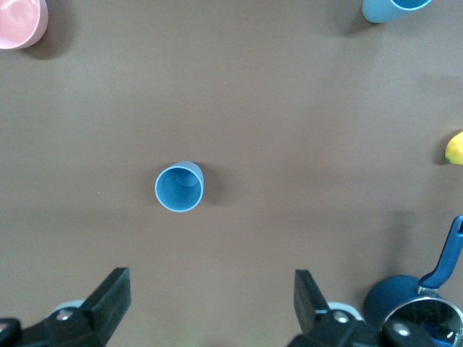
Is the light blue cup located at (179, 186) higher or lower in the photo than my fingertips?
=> higher
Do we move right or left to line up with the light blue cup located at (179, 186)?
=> left
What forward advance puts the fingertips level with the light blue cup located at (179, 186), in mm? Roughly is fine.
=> about 394 mm
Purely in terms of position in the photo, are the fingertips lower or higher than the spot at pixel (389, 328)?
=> higher
